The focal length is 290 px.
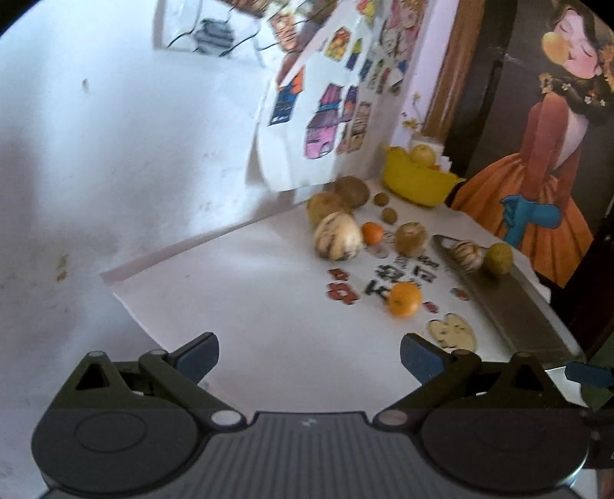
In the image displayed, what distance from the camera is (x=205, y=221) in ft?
0.87

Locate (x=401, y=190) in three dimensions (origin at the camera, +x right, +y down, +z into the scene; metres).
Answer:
(0.212, -0.173, 0.610)

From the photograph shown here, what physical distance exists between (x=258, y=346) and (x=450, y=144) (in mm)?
951

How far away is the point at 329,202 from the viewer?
1.086 feet

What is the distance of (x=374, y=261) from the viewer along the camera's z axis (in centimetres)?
33.9

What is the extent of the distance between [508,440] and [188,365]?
0.352ft

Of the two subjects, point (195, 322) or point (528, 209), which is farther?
point (528, 209)

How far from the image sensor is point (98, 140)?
13.0 cm

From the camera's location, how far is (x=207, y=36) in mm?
149

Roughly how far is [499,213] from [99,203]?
1072mm

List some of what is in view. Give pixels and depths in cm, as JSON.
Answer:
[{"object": "big striped melon", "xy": [338, 237], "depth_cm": 28.6}, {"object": "pale round fruit", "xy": [411, 239], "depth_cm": 36.1}, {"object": "white table", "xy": [246, 292], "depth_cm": 23.1}, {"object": "brown fruit", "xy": [328, 205], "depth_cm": 32.9}, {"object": "small orange", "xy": [372, 233], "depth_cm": 36.4}]

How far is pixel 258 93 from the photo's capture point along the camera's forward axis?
0.764ft

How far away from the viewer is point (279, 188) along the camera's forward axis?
0.30m

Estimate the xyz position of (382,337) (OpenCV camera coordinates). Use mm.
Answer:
(62, 60, 231)

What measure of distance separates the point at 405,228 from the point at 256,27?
303 millimetres

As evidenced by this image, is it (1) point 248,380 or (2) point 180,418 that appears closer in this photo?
(2) point 180,418

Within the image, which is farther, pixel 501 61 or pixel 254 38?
pixel 501 61

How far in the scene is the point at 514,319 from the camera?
0.32m
